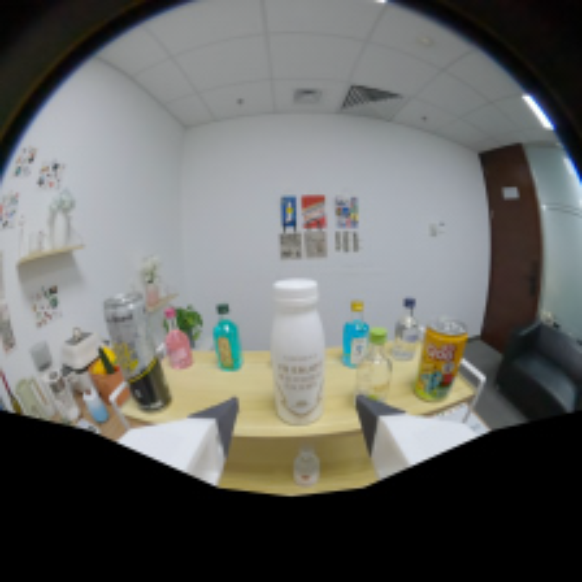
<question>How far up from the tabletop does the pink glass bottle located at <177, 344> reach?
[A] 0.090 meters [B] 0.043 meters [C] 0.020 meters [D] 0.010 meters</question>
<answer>[A]</answer>
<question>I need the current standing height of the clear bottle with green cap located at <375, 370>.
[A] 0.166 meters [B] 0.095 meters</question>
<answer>[B]</answer>
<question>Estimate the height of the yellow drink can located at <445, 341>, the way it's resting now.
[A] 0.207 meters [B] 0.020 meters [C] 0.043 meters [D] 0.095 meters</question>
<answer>[D]</answer>
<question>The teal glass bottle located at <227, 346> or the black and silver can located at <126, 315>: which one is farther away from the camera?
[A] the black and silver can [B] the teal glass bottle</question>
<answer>[B]</answer>
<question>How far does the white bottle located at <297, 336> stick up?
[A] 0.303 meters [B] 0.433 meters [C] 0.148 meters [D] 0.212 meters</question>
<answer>[C]</answer>
